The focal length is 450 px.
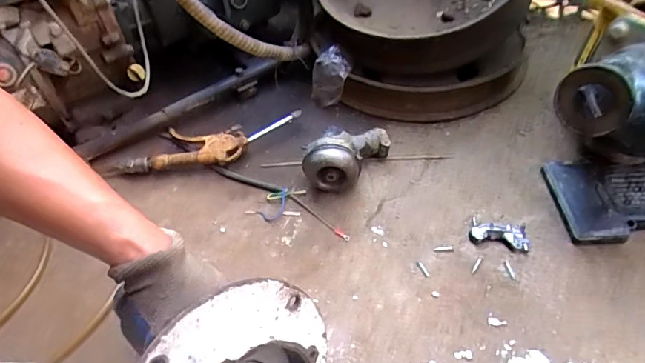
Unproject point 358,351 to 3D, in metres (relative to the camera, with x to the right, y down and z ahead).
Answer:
(0.037, 0.176, 0.461)

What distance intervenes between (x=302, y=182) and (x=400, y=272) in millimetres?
190

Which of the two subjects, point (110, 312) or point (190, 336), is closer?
point (190, 336)

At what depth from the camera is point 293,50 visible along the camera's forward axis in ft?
2.42

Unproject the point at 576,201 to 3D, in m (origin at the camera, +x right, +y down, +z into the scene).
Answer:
(0.312, 0.025, 0.548)

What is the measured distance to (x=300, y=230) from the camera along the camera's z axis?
1.861 feet

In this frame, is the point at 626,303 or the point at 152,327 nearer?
the point at 152,327

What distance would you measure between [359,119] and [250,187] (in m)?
0.22

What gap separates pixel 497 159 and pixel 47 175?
534 mm

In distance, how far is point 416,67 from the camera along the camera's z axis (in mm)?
656

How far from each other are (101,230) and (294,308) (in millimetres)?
153

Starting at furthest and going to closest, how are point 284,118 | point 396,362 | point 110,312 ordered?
1. point 284,118
2. point 110,312
3. point 396,362

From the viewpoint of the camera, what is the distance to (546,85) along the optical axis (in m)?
0.71

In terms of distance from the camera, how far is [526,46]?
76.3 cm

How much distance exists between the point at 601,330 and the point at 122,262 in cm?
45.6

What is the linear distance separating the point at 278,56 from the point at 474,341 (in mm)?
512

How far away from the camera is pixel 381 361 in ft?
1.48

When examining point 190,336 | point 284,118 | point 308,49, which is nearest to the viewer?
point 190,336

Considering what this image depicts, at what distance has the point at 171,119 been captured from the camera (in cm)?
72.0

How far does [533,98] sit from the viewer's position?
697 millimetres

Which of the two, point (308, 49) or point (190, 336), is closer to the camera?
point (190, 336)

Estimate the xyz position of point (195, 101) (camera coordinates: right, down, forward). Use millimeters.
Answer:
(-211, -132, 738)

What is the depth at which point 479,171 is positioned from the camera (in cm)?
60.8
